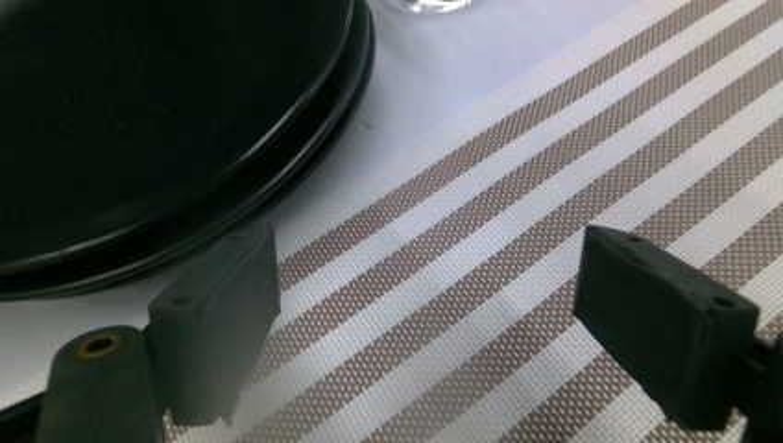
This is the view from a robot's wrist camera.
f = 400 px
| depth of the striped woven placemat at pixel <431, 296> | 5.5 inches. |
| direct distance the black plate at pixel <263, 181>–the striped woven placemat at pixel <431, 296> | 2.7 inches. |
